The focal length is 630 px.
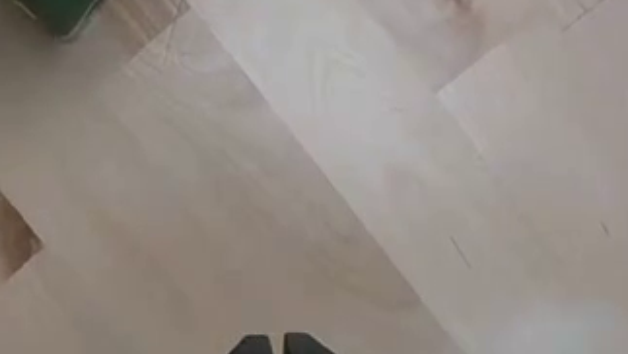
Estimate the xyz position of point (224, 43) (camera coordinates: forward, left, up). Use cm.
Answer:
(22.5, 3.2, 4.6)

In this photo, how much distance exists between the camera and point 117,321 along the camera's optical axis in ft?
0.717

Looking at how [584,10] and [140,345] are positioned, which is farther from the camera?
[584,10]

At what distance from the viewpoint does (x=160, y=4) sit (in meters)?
0.223

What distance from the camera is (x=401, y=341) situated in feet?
0.756

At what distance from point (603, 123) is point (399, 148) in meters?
0.071

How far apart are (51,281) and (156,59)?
88mm

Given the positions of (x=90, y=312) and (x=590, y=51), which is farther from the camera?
(x=590, y=51)

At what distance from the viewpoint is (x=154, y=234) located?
8.69 inches

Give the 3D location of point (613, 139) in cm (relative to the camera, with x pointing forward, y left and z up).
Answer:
(24.1, -10.2, 1.2)

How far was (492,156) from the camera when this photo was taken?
236 mm

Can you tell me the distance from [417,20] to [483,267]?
90 millimetres

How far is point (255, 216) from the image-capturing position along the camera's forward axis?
8.87 inches

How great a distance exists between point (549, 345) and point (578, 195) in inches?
2.13

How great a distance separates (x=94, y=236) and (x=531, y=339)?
16.2 centimetres

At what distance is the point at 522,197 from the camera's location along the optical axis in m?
0.236

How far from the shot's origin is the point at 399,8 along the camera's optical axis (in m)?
0.233

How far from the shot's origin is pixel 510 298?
0.235 meters

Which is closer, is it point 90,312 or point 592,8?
point 90,312

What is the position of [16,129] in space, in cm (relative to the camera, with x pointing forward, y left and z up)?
(21.5, 10.6, 1.8)

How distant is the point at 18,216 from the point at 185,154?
65 millimetres
